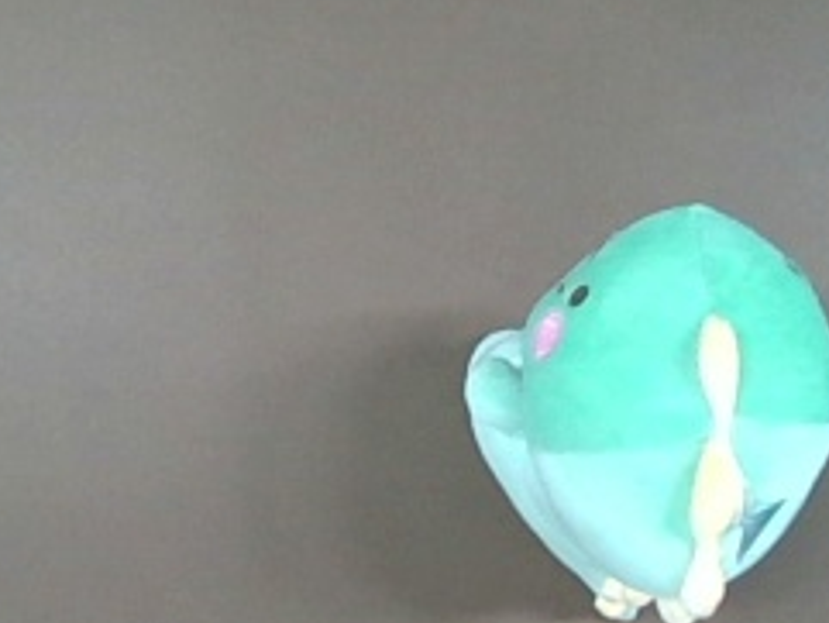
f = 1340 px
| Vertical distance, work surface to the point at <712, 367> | 0.181 metres |
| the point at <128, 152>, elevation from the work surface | 0.000 metres |
